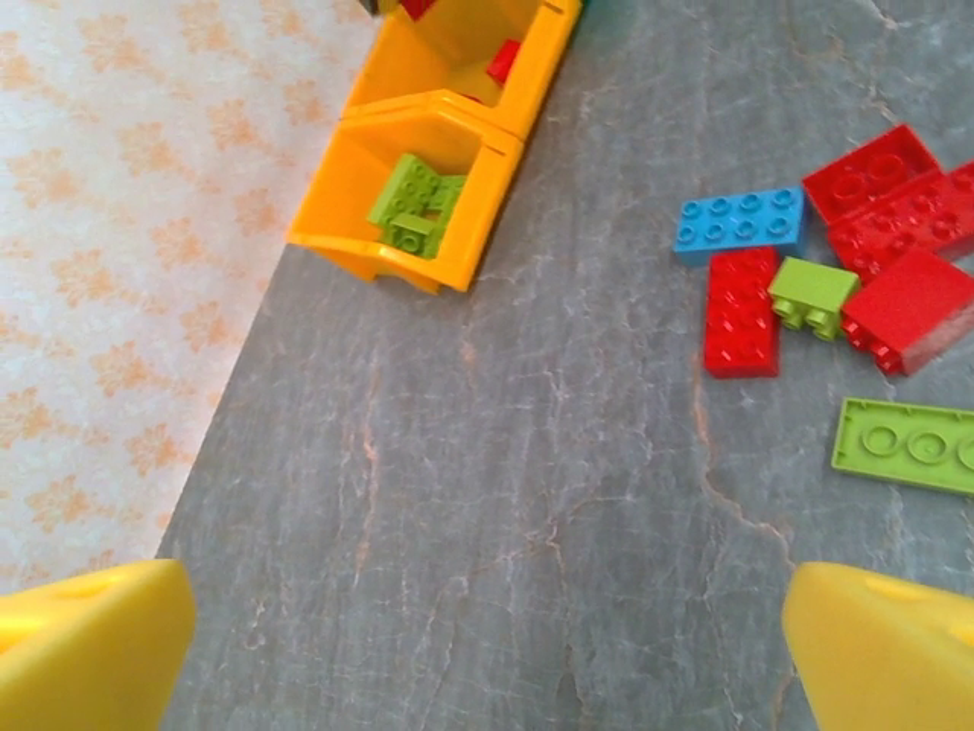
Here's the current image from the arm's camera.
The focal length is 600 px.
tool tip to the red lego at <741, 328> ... 0.244 meters.
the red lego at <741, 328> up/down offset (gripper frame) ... Down by 0.039 meters.
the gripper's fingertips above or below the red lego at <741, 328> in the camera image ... Below.
